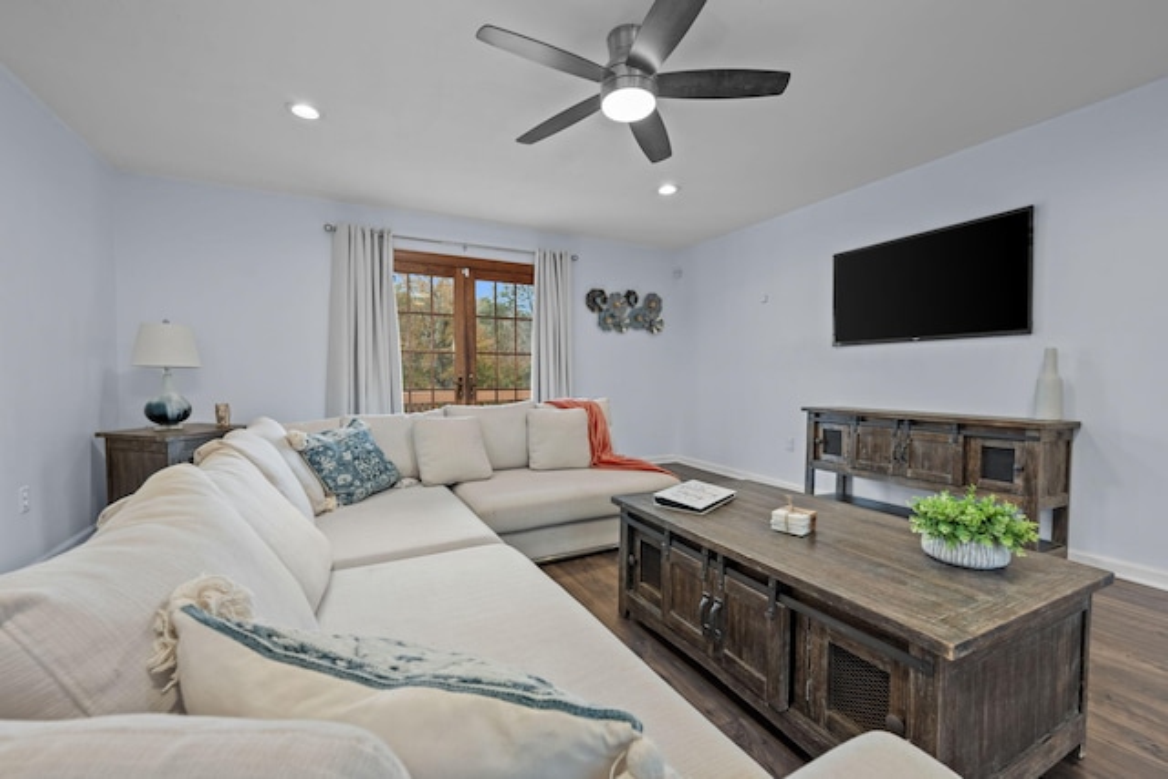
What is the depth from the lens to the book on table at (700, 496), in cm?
212.2
